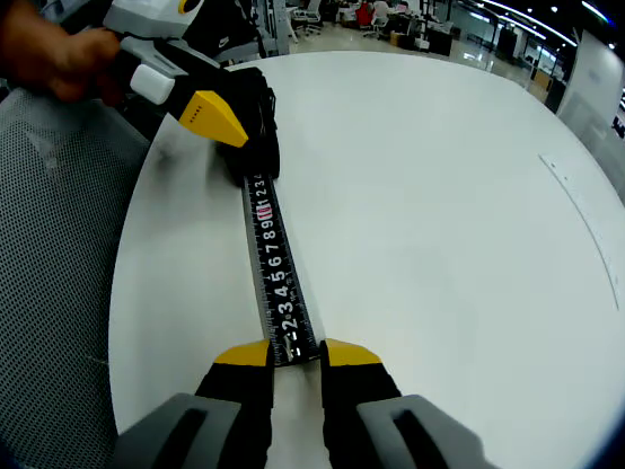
Looking at this photo, would you say the spot at pixel column 421, row 152 is nearer to the camera than the spot at pixel column 243, row 210?
Nope.
what depth is the spot at pixel column 170, row 152 at
I need it in inches. No need to be exact. Leave out the unit.
9
Does the gap between the lens and the spot at pixel column 221, row 51 exceed 60 in?
Nope.
